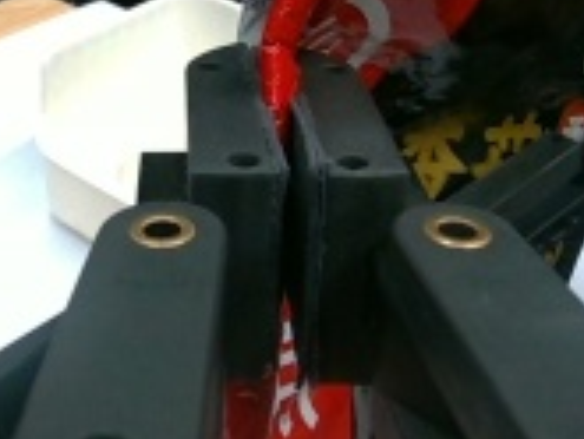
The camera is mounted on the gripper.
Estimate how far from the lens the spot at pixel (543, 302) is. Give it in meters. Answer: 0.070
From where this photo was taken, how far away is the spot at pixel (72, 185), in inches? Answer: 14.7
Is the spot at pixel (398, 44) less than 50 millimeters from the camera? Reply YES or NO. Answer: NO
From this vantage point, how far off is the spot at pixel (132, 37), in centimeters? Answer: 41.5
